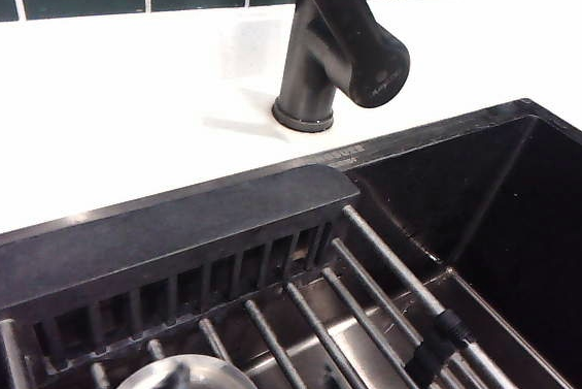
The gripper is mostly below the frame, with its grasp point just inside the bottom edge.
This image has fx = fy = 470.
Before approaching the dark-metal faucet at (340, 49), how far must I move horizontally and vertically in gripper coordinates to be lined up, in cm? Right by 3.0cm, up by 2.2cm.
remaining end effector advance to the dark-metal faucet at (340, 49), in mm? ~211mm.
